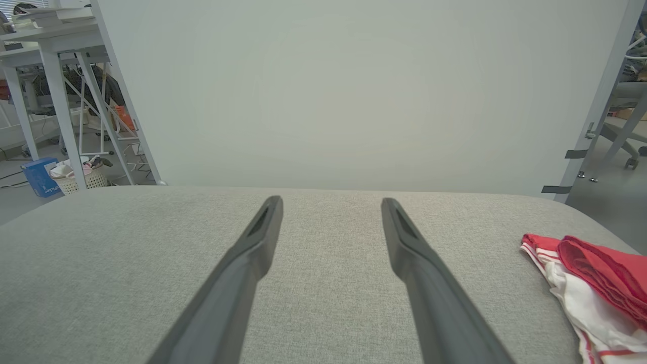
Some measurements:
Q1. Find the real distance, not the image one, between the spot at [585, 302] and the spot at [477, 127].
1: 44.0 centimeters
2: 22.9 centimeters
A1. 1: 44.0 centimeters

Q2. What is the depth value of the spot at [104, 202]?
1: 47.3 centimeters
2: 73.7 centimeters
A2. 1: 47.3 centimeters

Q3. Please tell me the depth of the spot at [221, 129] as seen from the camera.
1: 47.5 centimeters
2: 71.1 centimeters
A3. 2: 71.1 centimeters

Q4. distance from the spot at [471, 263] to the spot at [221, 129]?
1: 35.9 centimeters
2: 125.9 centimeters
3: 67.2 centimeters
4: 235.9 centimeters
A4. 3: 67.2 centimeters

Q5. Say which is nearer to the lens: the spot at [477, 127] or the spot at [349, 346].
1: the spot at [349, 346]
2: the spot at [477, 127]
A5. 1: the spot at [349, 346]

